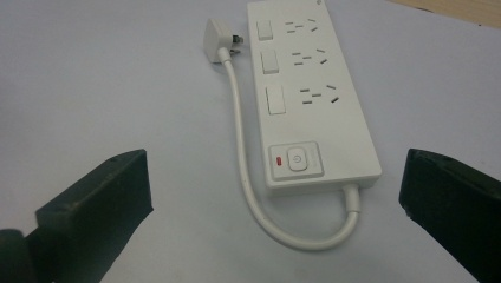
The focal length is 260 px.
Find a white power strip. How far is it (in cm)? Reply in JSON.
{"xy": [319, 151], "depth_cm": 19.6}
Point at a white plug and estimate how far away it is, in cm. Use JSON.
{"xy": [220, 39], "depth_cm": 25.1}
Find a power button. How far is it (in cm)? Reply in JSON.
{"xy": [297, 153], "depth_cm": 19.4}
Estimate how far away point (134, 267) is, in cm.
19.1
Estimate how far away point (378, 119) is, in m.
0.232
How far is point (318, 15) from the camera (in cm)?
26.5
